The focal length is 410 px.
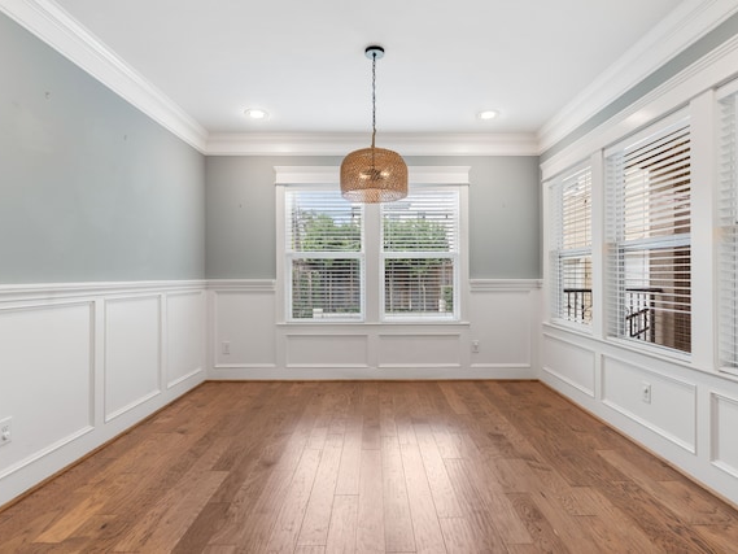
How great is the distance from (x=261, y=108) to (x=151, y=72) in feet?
2.95

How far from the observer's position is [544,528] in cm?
183

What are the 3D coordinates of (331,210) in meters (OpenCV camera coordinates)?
(-0.40, -0.71, 4.46)

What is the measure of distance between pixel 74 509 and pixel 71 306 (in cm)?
112

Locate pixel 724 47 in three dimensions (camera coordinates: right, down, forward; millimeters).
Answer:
(1800, -1162, 2065)

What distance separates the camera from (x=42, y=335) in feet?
7.53

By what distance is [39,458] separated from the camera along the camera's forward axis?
2.26m

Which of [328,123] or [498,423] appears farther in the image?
[328,123]

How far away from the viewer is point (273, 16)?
2.38 metres

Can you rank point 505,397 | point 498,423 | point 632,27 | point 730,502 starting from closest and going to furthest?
point 730,502 → point 632,27 → point 498,423 → point 505,397

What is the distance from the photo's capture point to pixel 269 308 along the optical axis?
14.6ft

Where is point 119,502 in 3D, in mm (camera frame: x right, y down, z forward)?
(-1244, 1128, 2088)

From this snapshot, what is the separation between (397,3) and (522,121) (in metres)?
2.21

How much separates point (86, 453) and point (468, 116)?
3952 millimetres

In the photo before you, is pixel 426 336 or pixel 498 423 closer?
pixel 498 423

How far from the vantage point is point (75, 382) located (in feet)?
8.34

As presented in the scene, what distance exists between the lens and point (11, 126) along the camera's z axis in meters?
2.09

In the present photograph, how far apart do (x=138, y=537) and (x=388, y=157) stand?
8.03 ft

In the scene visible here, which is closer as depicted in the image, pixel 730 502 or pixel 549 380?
pixel 730 502

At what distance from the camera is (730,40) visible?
2024 mm

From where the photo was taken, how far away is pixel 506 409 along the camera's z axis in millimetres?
3468

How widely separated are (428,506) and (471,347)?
8.45 ft

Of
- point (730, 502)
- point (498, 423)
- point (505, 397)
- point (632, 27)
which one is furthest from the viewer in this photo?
point (505, 397)
